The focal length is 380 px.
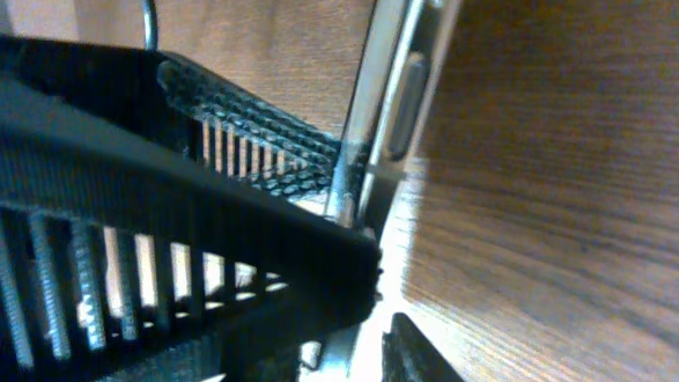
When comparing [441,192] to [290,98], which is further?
[290,98]

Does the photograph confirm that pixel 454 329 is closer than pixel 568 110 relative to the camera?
No

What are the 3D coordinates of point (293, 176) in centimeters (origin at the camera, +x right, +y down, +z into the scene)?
(-1.7, -0.5, 13.7)

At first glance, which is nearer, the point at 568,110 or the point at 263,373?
the point at 263,373

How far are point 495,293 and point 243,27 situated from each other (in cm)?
19.2

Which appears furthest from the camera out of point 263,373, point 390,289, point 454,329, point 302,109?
point 302,109

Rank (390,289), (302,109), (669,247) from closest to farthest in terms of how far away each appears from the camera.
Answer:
(669,247)
(390,289)
(302,109)

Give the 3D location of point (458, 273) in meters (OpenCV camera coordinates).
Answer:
(0.042, 0.029, 0.131)

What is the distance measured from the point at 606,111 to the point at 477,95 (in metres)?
0.036

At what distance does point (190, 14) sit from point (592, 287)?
0.288 metres

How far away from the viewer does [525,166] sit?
0.109 m

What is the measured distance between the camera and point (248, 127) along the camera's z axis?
5.13 inches

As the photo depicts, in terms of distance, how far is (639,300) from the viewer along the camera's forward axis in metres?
0.092

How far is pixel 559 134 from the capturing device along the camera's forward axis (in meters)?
0.101

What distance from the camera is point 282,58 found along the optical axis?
0.631ft

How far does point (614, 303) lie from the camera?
0.096m

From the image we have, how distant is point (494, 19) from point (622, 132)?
4.8 centimetres

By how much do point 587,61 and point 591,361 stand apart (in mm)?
82

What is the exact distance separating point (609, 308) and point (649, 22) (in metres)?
0.071

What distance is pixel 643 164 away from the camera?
88mm

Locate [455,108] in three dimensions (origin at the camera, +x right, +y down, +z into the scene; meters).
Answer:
(0.038, -0.027, 0.124)

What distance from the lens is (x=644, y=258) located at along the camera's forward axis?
91 mm

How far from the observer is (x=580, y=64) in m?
0.095
